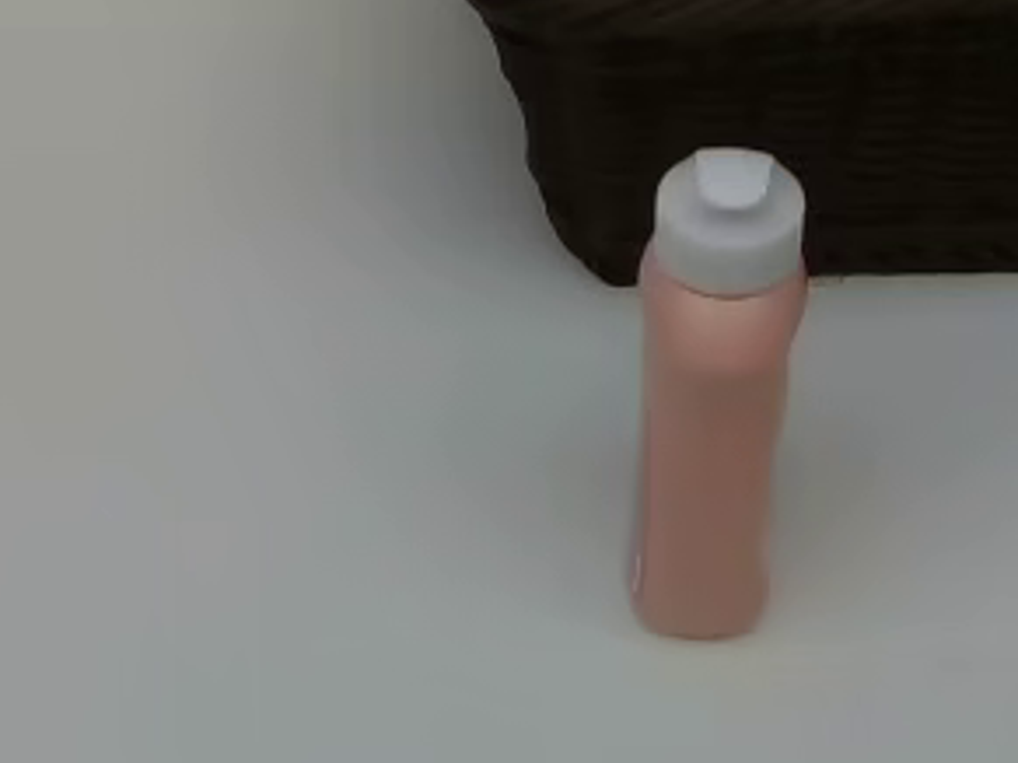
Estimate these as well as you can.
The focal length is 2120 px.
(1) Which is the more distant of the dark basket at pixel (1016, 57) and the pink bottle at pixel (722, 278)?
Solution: The dark basket.
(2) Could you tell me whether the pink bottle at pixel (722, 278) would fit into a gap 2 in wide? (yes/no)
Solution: Yes.
